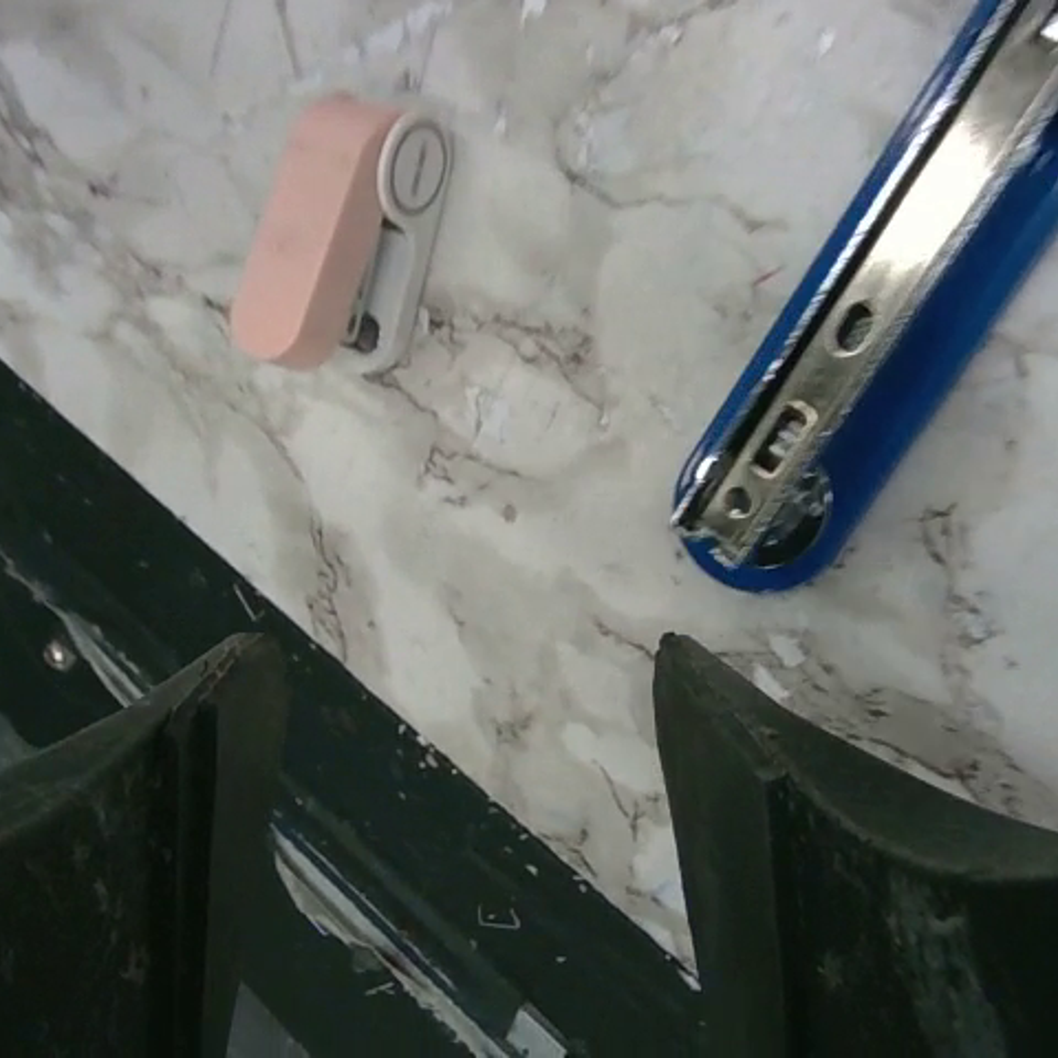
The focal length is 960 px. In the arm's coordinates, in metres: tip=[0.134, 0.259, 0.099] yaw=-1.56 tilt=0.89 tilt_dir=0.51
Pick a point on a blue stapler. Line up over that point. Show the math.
Blue stapler: at (1048, 71)
Spot straight below the gripper: (667, 576)
Error right in the image: about 0.074 m
Error up in the image: about 0.089 m
Image right, in the arm's axes = (cos(yaw), sin(yaw)) = (cos(-1.56), sin(-1.56)) = (0.011, -1.000)
Image up, in the arm's axes = (-sin(yaw), cos(yaw)) = (1.000, 0.011)
Move = error right * image right + error up * image up = 0.074 * (0.011, -1.000) + 0.089 * (1.000, 0.011) = (0.090, -0.073) m
Target = tip + move = (0.134, 0.259) + (0.090, -0.073) = (0.224, 0.186) m
Distance to move = sqrt(0.090^2 + (-0.073)^2) = 0.116 m
Lined up to begin with (within 0.02 m)? 0.116 >= 0.02, so no
